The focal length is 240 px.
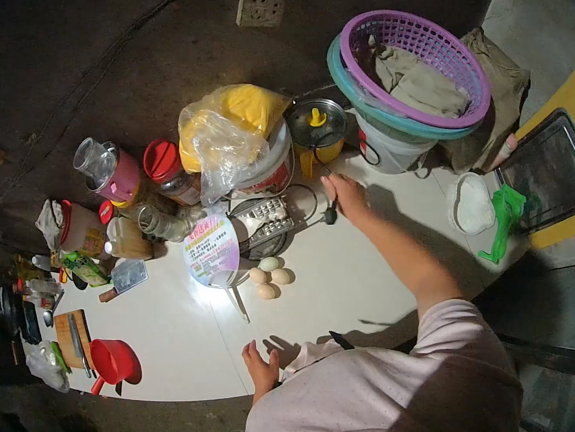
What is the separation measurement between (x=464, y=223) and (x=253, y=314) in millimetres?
653

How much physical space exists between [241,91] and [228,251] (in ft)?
1.290

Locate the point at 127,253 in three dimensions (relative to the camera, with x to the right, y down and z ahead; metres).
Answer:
(-0.485, 0.117, 0.600)

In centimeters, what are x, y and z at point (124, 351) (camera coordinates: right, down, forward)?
(-58.6, 48.7, 60.4)

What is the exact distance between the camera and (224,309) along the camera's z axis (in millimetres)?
630

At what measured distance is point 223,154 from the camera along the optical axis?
45.0cm

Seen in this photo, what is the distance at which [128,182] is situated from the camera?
55.5 cm

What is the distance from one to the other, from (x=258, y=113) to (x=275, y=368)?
0.562 meters

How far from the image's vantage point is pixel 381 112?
1.110 ft

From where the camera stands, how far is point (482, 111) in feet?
0.986

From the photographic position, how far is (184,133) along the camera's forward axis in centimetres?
43.5

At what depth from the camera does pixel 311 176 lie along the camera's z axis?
0.646 meters

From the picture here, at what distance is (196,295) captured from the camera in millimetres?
650

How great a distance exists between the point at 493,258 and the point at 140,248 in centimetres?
108.0

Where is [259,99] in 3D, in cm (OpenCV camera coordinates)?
(-6.3, -24.9, 46.9)

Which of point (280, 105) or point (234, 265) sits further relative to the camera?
point (234, 265)

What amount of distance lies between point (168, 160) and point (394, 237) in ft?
1.787

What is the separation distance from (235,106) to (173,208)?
0.410 metres

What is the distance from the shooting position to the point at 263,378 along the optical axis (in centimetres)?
44.6
